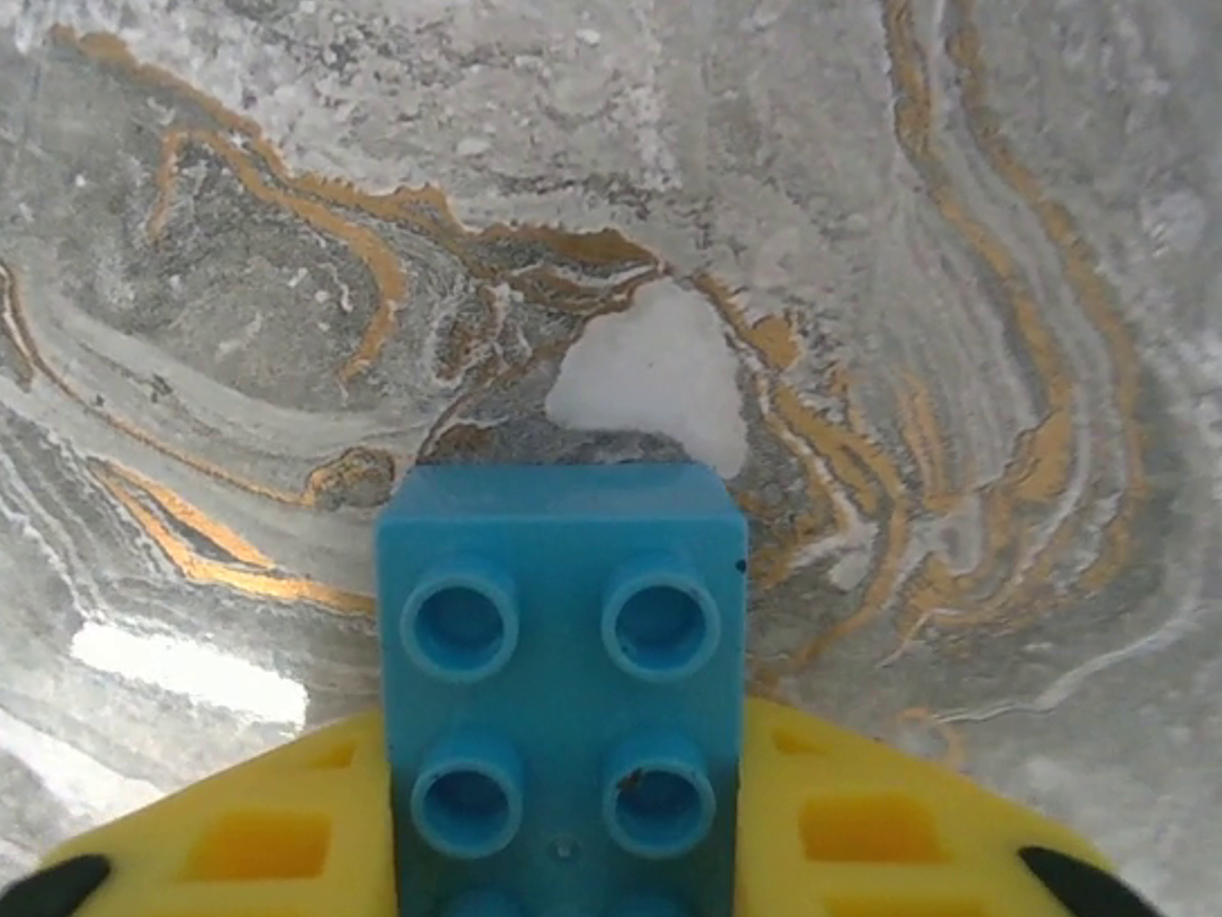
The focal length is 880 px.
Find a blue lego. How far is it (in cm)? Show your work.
Position in the image: (562, 601)
Edges: (385, 711), (742, 711)
Size in pixels = 742 - 385 = 357 px
Real size: about 3.0 cm
Depth = focal length * real size / size in pixels = 880 * 3.0 / 357 = 7.4 cm
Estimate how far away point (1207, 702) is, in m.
0.096
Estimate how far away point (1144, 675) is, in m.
0.096
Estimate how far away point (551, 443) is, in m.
0.092
